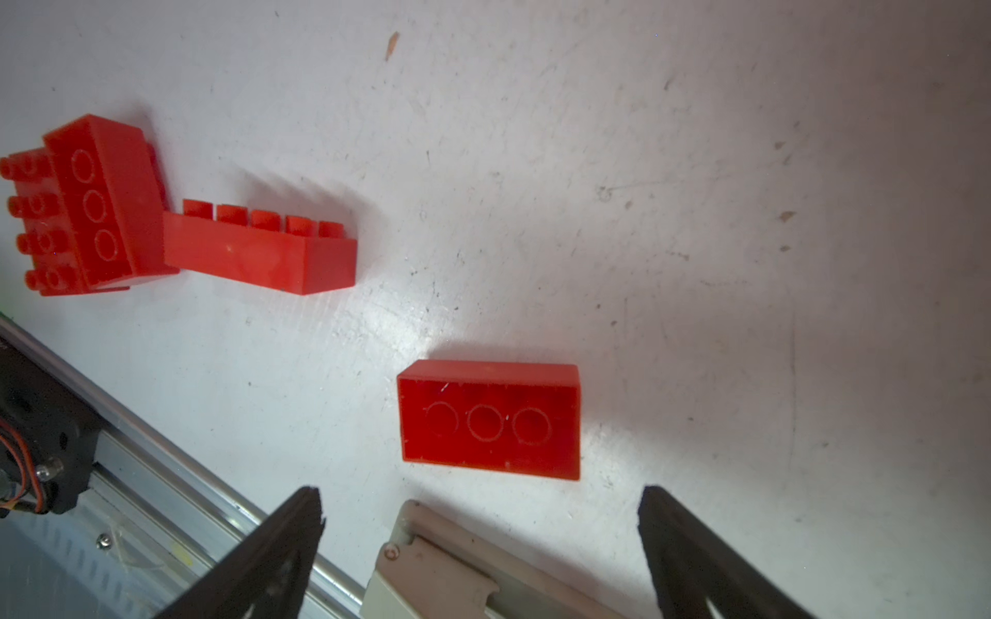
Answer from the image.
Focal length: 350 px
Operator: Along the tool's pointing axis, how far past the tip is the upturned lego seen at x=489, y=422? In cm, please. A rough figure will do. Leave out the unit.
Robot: 3
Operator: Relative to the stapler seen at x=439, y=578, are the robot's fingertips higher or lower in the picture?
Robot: higher
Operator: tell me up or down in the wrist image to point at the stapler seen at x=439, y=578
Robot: down
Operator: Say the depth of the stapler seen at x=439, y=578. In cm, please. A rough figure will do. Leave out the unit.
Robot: 14
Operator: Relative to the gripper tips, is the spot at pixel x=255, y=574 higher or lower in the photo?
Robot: lower
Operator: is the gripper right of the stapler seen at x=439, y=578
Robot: yes
